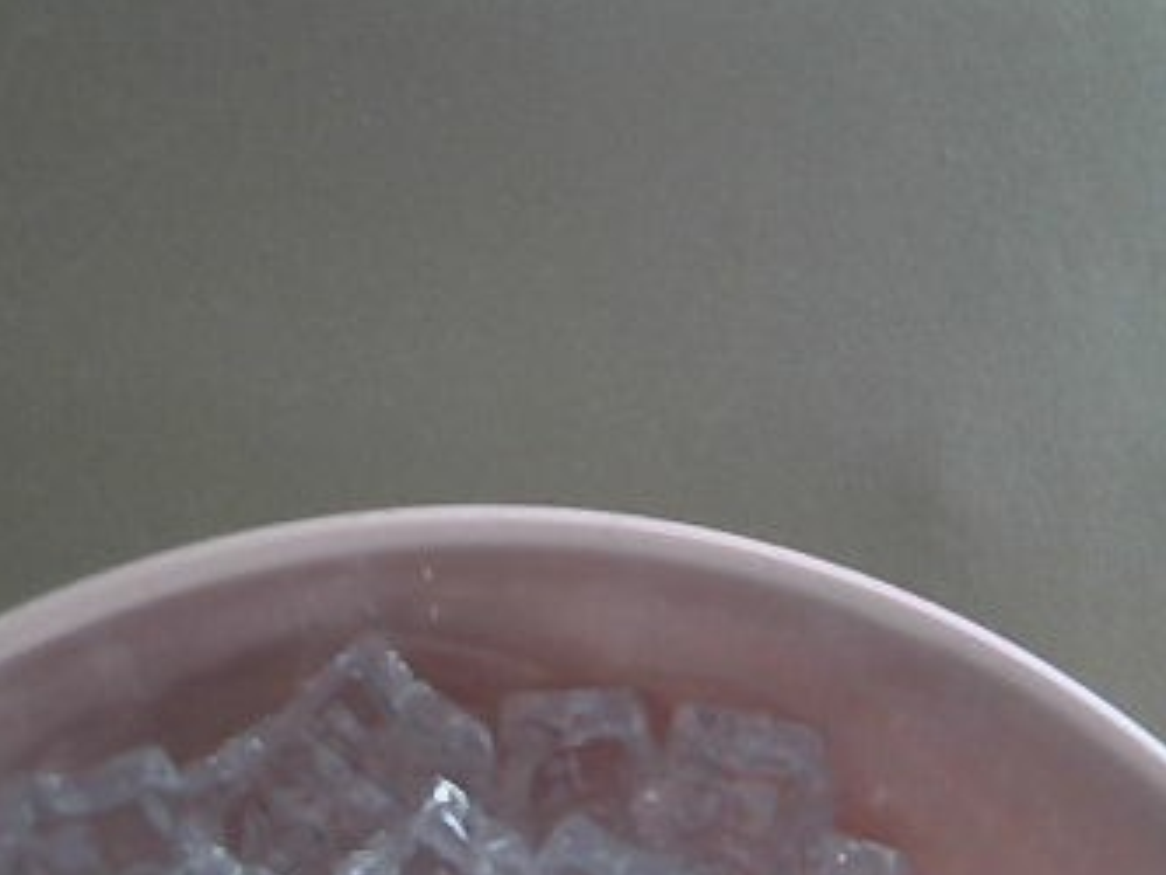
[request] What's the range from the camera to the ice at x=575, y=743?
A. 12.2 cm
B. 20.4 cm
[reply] B
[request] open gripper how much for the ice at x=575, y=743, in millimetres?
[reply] 19 mm
